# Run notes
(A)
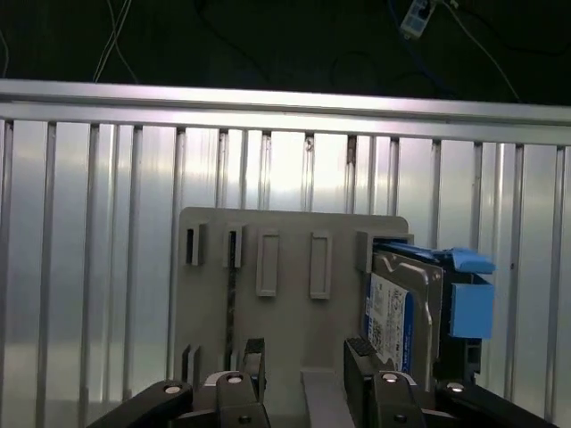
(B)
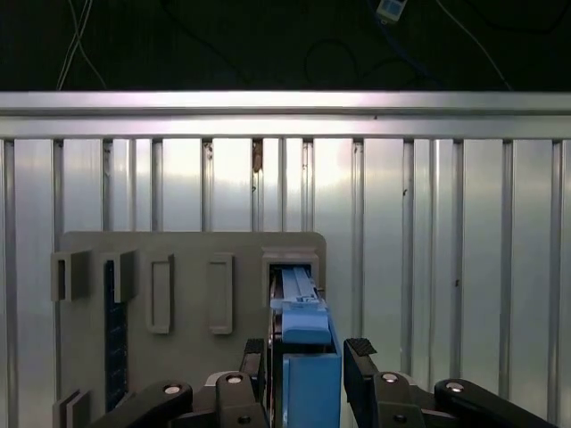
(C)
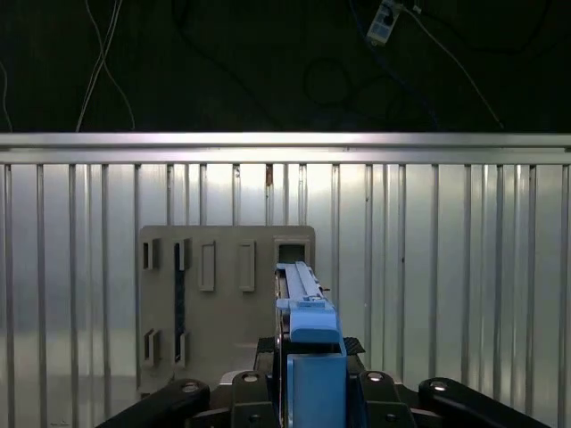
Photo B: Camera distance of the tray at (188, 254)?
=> Approximately 272 mm
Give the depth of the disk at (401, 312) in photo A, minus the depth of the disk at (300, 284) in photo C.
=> 38 mm
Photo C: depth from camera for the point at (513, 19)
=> Approximately 1244 mm
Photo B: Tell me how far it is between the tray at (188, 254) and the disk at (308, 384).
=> Approximately 174 mm
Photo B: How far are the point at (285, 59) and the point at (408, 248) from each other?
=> Approximately 970 mm
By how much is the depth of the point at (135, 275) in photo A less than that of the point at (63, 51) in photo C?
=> 924 mm
